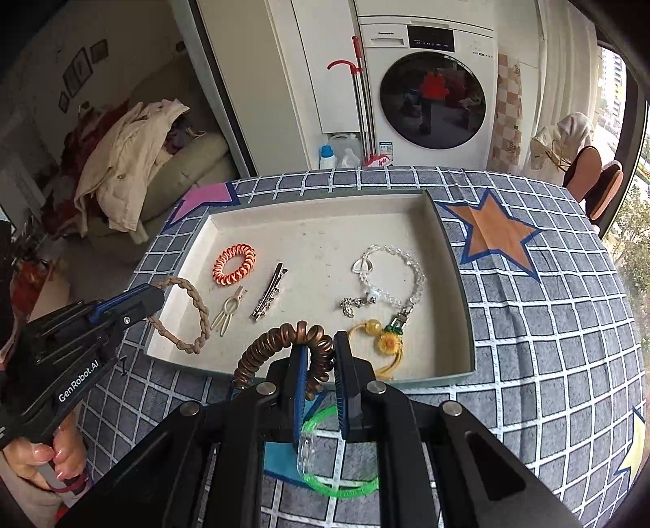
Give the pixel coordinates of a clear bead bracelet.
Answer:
(390,268)

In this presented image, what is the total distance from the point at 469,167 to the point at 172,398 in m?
1.420

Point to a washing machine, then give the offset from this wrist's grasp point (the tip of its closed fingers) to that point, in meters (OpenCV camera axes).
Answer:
(431, 102), offset (0.494, -0.805, 0.684)

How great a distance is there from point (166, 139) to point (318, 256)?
1.053 meters

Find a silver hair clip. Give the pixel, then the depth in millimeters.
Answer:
(268, 297), 243 millimeters

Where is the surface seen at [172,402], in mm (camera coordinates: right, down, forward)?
(-147, 126, 198)

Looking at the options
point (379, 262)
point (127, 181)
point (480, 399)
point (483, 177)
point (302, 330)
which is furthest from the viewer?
point (127, 181)

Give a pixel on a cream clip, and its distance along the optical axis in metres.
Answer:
(230, 311), 0.246 metres

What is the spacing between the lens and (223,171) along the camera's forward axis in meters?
1.009

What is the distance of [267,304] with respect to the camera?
23.9cm

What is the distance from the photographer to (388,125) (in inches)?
38.31

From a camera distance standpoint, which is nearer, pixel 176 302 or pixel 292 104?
pixel 176 302

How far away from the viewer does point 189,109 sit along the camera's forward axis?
877 millimetres

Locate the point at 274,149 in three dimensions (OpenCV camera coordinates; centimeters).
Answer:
(-18.7, -54.1, 95.1)

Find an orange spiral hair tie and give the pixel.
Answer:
(235, 264)

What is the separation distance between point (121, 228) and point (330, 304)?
40.18 inches

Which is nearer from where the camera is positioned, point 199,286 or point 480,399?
point 480,399

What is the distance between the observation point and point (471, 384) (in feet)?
0.532

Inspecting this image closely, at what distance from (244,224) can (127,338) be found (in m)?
0.233

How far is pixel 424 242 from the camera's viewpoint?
25.5 centimetres

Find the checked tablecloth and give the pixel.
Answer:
[549, 366]

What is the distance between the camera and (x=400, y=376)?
7.08 inches

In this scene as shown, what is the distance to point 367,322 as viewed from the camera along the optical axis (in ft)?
0.665
